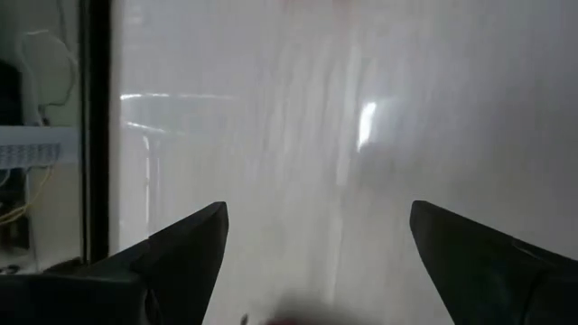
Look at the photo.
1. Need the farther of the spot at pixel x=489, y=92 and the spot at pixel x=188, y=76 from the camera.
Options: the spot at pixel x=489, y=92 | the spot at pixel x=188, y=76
the spot at pixel x=188, y=76
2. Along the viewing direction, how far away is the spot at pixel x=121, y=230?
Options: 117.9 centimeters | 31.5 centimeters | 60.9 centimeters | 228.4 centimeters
31.5 centimeters
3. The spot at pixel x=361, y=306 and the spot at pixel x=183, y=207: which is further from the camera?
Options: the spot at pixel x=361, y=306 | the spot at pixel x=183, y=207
the spot at pixel x=183, y=207
